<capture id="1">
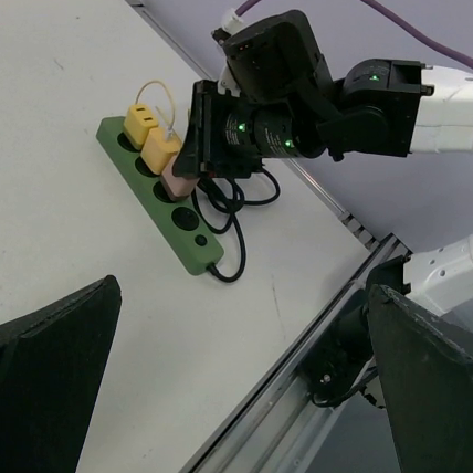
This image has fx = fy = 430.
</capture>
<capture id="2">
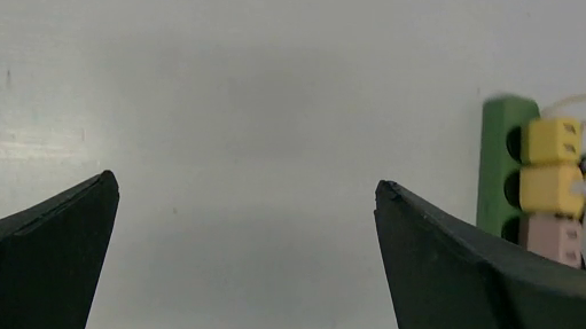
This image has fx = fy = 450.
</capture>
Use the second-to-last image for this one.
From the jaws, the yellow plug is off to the left as seen in the photo.
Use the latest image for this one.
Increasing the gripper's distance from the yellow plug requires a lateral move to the left.
